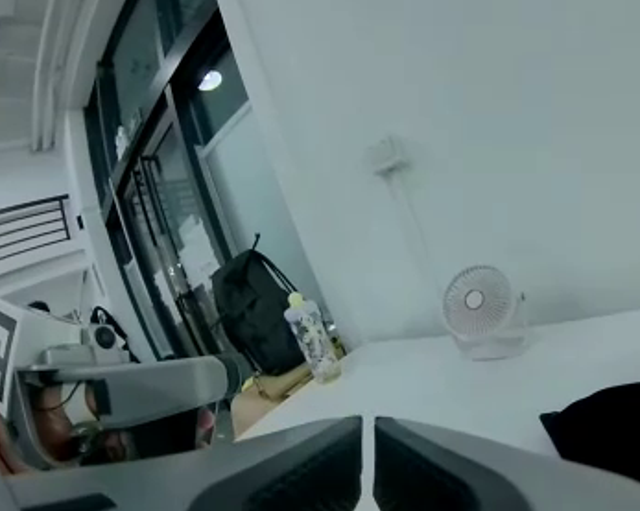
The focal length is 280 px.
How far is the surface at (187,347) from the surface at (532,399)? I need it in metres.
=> It's about 3.040m.
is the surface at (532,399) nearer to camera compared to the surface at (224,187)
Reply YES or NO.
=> YES
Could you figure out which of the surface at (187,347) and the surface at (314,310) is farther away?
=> The farther one is the surface at (187,347).
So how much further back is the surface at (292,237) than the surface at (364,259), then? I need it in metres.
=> Roughly 0.577m farther from the camera.
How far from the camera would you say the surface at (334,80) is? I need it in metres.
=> The surface at (334,80) sits about 0.756m away.
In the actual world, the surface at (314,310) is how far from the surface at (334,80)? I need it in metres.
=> 0.656m or so.
